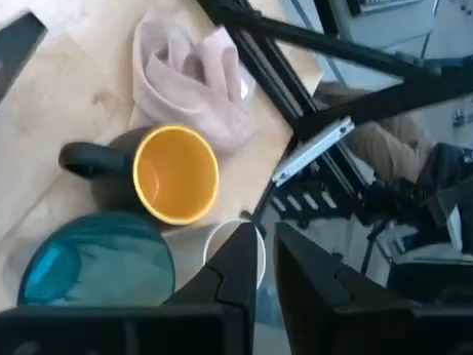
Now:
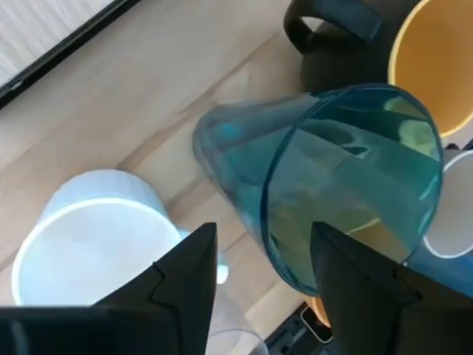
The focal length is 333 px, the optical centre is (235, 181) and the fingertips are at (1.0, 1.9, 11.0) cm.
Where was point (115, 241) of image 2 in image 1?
out of view
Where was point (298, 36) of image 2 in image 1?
[80, 170]
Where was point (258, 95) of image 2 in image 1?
[58, 222]
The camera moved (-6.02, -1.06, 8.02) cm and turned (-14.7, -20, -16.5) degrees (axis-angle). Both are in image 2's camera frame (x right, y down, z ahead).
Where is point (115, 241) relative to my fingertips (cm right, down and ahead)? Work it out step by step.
Same point in image 1: out of view, so can't triangulate
Depth by eye ≈ 16.9 cm
Right of the camera = (x - centre x) × depth / focal length = (115 - 235) × 16.9 / 333 = -6.1 cm
Down from the camera = (y - centre y) × depth / focal length = (241 - 181) × 16.9 / 333 = 3.0 cm
Offset = (right, down, depth) - fingertips = (-6.1, 3.0, 16.9) - (1.0, 1.9, 11.0) = (-7.1, 1.1, 5.9) cm
Between the fingers? no
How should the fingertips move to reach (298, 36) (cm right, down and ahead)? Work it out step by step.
Same point in image 1: (80, 170)
Lens distortion: small
Corrected for the turn = (80, 170) rotated by (14.7, 20, 16.5) degrees = (222, 61)
Disparity in x = 222 - 298 = -76 px
Pixels from centre = 222 - 235 = -13 px
Depth = (focal length × move right - pixels from centre × move ahead) / disparity = (333 × (-6.02) - (-13) × 8.02) / (-76) = (-2004.66 - (-104.26)) / (-76) = -1900.4 / (-76) = 25.0 cm
Right of the camera = (x - centre x) × depth / focal length = (298 - 235) × 25.0 / 333 = 4.7 cm
Down from the camera = (y - centre y) × depth / focal length = (36 - 181) × 25.0 / 333 = -10.9 cm
Offset = (right, down, depth) - fingertips = (4.7, -10.9, 25.0) - (1.0, 1.9, 11.0) = (3.7, -12.8, 14.0) cm
Between the fingers? no
